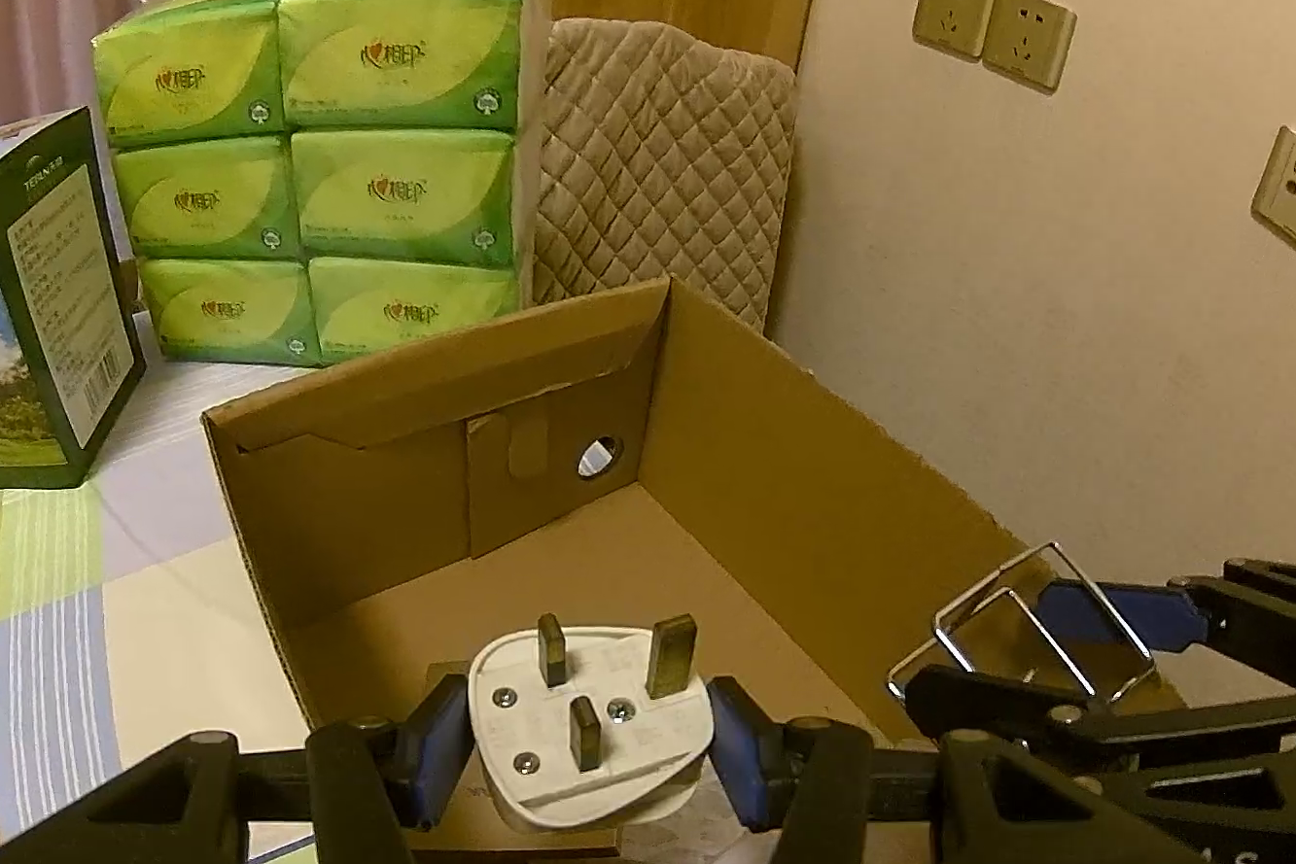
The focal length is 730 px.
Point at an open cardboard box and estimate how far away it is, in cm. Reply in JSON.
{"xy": [764, 481], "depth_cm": 31.8}
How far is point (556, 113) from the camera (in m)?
0.533
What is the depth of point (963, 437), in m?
0.721
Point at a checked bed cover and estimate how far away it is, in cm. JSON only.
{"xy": [27, 598], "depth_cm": 30.1}
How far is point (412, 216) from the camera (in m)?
0.371
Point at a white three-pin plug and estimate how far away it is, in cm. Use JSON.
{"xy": [585, 724], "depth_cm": 12.0}
